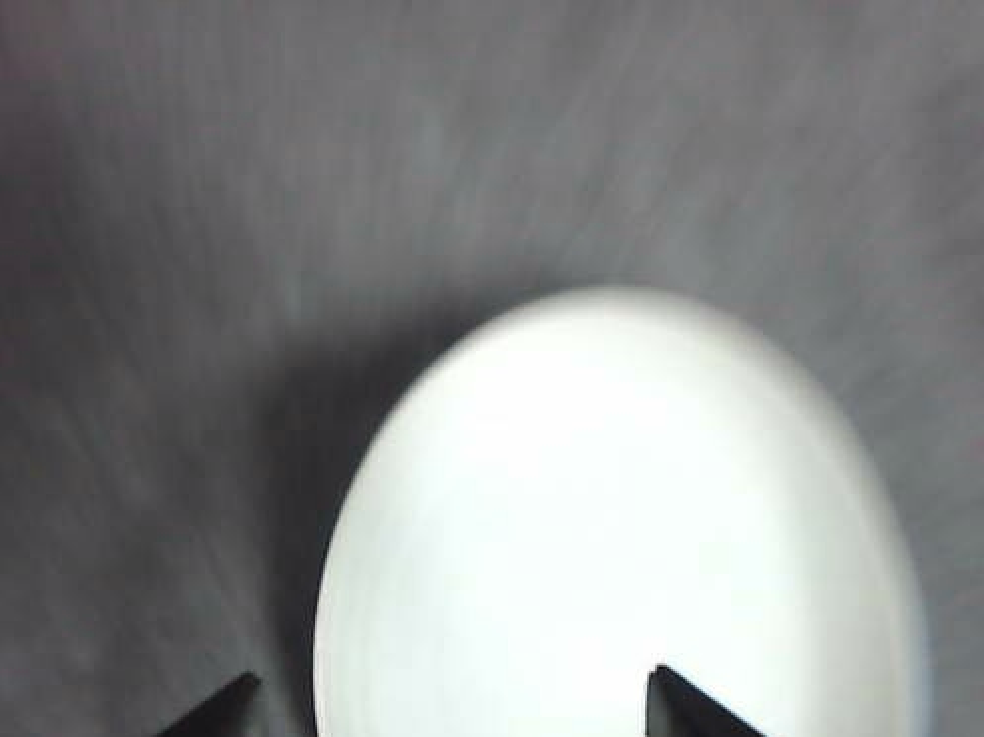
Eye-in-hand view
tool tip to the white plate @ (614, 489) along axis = 15.7 cm.
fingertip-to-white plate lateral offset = 4.7 cm to the right.
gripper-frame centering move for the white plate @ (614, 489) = 4.7 cm to the right, 3.0 cm down.
